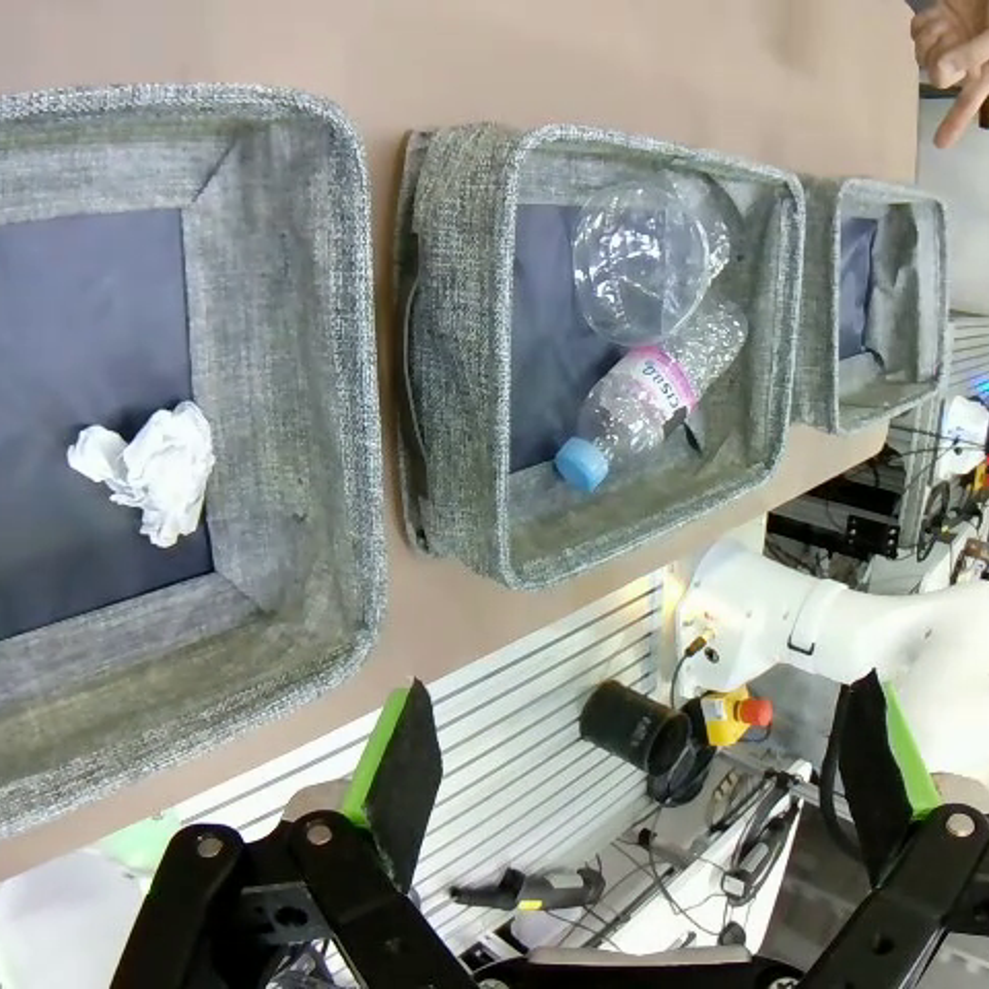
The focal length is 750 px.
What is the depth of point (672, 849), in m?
1.027
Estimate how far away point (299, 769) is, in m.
0.549
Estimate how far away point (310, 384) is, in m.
0.280
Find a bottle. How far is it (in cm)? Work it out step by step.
Pixel: (648, 392)
Edge pixels: (619, 361), (680, 422)
Size in the image = √((680 - 619)² + (422 - 361)²) = 86 px
True size ≈ 5.4 cm
Distance = focal length × true size / size in the image = 750 × 5.4 / 86 = 47.1 cm
